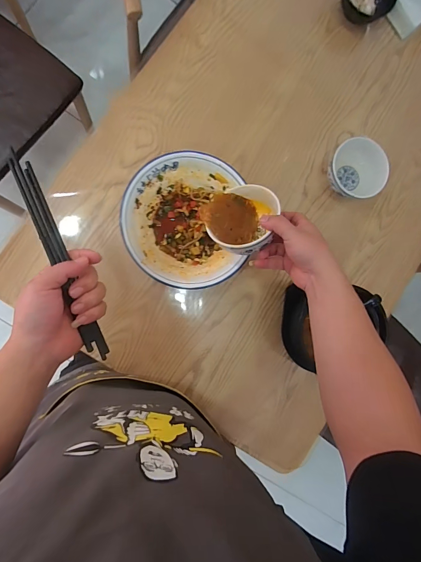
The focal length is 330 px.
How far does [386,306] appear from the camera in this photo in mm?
698

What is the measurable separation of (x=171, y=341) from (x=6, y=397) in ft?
1.065

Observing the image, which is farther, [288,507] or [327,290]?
[288,507]

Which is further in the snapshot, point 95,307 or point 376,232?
point 376,232

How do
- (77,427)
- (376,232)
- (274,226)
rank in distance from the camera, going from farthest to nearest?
(376,232)
(274,226)
(77,427)

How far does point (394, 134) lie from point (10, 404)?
0.810 meters

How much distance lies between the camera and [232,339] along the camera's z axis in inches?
25.06

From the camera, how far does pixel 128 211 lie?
0.544 meters

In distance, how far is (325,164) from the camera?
2.186 ft

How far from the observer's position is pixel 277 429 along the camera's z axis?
651mm

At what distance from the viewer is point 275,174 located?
651 millimetres

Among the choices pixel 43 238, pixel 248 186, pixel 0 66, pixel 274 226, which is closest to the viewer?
pixel 43 238

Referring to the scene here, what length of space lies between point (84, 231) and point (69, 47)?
47.04 inches

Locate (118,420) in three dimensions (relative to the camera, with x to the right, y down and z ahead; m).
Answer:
(-0.094, 0.142, 0.333)

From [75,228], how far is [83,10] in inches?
48.53

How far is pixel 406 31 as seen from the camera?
659 mm

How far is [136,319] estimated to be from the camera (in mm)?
612

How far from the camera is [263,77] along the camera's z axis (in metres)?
0.645

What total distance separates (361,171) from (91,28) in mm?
1346

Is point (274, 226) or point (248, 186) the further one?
point (248, 186)

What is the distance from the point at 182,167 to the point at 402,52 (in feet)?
1.785

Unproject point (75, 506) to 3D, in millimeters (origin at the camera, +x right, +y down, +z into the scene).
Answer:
(-88, 146, 212)

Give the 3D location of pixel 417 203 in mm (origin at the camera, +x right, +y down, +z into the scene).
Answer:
(439, -166, 693)
